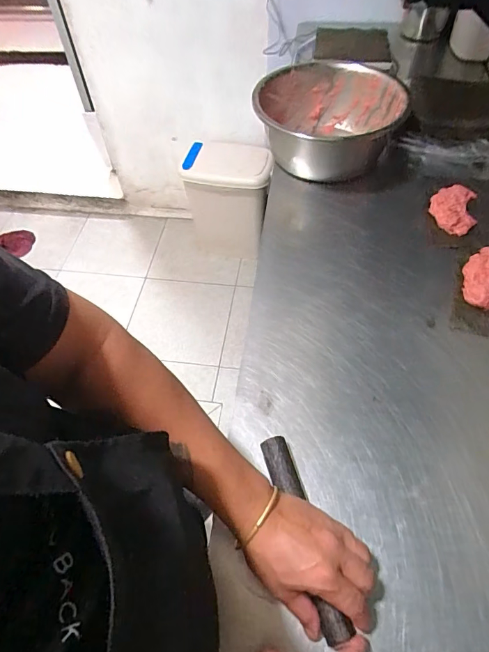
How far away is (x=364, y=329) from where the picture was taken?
61.0 centimetres

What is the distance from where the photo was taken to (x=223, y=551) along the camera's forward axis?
45.0cm

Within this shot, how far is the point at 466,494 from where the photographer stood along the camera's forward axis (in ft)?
1.57

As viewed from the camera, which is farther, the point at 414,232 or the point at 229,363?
the point at 229,363

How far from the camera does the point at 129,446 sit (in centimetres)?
27.7

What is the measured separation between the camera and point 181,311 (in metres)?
1.69

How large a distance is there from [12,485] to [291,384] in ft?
1.40

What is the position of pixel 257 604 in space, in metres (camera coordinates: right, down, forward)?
(0.013, 0.283, 0.416)

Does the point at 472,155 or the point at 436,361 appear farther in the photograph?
the point at 472,155

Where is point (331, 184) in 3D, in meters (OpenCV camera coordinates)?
(0.173, -0.284, 0.820)

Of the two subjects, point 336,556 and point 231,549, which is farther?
point 231,549

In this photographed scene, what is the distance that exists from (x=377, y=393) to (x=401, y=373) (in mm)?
51

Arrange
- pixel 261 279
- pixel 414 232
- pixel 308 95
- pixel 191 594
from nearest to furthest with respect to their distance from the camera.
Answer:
pixel 191 594 → pixel 261 279 → pixel 414 232 → pixel 308 95

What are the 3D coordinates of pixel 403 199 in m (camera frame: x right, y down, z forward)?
(0.307, -0.244, 0.790)

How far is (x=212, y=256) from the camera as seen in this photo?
1.79 metres

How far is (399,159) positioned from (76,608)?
92.0cm

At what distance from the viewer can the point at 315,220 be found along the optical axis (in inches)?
30.44

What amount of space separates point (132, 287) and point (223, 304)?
16.07 inches

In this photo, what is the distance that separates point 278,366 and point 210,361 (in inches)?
37.93

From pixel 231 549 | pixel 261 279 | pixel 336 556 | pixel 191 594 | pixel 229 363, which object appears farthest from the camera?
pixel 229 363

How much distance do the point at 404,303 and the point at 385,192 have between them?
0.943 feet

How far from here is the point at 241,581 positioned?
42.9 cm

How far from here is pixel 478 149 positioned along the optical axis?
79.5cm
